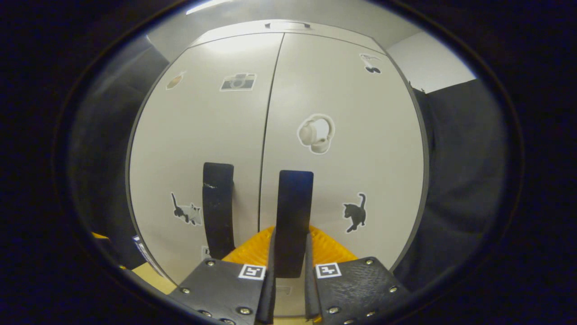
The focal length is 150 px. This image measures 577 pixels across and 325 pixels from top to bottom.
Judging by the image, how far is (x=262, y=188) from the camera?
15.3 cm

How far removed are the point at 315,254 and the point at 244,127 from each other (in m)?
0.16

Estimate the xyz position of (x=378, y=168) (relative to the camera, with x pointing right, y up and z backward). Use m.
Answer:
(0.113, -0.003, -0.159)

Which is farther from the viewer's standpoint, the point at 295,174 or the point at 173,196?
the point at 173,196

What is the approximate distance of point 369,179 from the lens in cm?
15.7

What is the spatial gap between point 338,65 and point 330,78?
47 millimetres

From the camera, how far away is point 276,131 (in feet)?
0.52

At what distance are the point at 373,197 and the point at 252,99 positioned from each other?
0.21m

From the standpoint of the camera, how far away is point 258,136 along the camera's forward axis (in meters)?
0.16

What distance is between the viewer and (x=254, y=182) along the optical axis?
153mm

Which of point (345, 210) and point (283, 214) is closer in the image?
point (283, 214)

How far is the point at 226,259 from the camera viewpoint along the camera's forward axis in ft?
0.25

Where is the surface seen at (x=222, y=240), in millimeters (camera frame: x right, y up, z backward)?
(-67, -83, -114)

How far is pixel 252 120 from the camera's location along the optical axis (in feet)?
0.51

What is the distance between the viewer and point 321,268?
0.210ft

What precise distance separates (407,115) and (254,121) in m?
0.24

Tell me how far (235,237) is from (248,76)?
244 millimetres

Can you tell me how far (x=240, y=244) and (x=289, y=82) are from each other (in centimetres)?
24.5

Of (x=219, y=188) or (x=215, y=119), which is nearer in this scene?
(x=219, y=188)

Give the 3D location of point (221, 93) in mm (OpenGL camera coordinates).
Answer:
(-92, 111, -156)

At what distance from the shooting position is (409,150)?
163 millimetres
